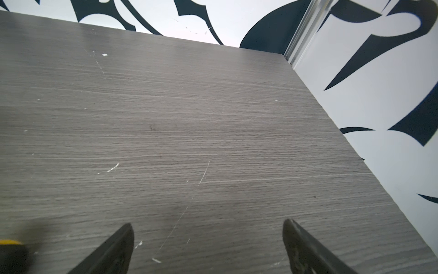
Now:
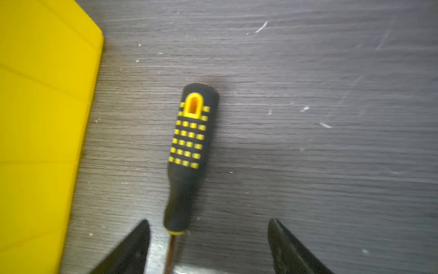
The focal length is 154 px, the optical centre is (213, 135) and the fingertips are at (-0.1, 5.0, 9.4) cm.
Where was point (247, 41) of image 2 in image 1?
[96, 180]
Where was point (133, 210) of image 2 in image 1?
out of view
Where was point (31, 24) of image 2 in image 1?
out of view
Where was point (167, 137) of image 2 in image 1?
out of view
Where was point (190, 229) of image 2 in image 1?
out of view
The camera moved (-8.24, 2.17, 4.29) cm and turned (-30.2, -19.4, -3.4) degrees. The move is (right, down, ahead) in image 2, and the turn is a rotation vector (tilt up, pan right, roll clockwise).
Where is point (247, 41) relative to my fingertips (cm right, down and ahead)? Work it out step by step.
Same point in image 1: (96, 180)
Lens distortion: small
Without the rotation = (96, 180) rotated by (30.2, 19.4, 3.4) degrees = (164, 91)
Parallax in x = 164 − 247 = -83 px
Pixels from centre = 164 − 213 = -49 px
Depth = (focal length × move right − pixels from centre × move ahead) / parallax = (154 × (-8.24) − (-49) × 4.29) / (-83) = (-1268.96 − (-210.21)) / (-83) = -1058.75 / (-83) = 12.8 cm
Right of the camera ≈ 2.8 cm
Down from the camera ≈ -7.3 cm
Offset = (right, down, depth) − fingertips = (2.8, -7.3, 12.8) − (-0.1, 5.0, 9.4) = (2.9, -12.3, 3.4) cm
Would the fingertips close on that exact spot? no
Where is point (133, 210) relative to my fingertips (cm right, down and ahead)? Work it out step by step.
Same point in image 1: out of view, so can't triangulate
Estimated depth ≈ 11.9 cm
Right of the camera ≈ -6.2 cm
Down from the camera ≈ 5.4 cm
Offset = (right, down, depth) − fingertips = (-6.2, 5.4, 11.9) − (-0.1, 5.0, 9.4) = (-6.1, 0.4, 2.5) cm
Would the fingertips close on that exact spot? no
